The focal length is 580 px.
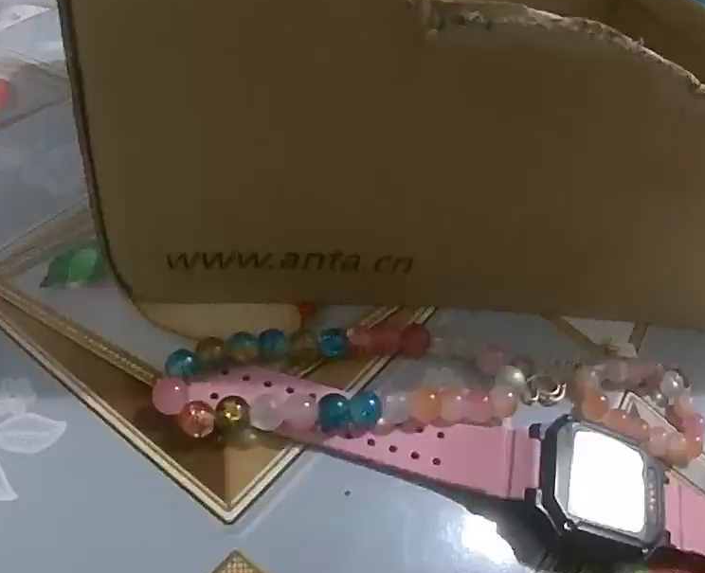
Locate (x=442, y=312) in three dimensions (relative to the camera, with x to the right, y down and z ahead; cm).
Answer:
(3.3, 0.8, 21.1)

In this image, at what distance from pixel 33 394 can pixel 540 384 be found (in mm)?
168

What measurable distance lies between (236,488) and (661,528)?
13.6cm

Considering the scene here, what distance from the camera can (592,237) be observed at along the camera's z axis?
0.191 metres

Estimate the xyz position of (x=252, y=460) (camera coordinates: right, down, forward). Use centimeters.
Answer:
(-2.7, 4.8, 15.5)

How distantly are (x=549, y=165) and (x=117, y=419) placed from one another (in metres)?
0.147

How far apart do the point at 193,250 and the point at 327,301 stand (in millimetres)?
50

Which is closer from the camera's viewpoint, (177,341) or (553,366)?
(177,341)

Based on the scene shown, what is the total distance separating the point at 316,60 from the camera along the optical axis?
0.132 meters

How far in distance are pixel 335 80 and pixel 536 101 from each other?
0.176 feet

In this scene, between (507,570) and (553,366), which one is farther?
(553,366)

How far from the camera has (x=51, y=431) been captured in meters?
0.148

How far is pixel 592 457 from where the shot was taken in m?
0.166

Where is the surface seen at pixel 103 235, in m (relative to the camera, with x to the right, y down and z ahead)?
(-0.072, -0.017, 0.163)

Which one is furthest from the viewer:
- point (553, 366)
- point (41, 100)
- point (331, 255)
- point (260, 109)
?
point (41, 100)

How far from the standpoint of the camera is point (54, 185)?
0.730ft

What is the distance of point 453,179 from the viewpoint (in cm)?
16.5

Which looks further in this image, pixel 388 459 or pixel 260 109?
pixel 388 459

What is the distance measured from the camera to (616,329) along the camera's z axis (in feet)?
0.752

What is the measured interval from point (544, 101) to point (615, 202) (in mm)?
51

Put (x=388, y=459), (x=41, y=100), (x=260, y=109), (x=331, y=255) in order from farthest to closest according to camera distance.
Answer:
(x=41, y=100)
(x=331, y=255)
(x=388, y=459)
(x=260, y=109)

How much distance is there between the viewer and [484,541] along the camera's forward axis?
15.4 cm

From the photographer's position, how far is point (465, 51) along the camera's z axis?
0.134 metres
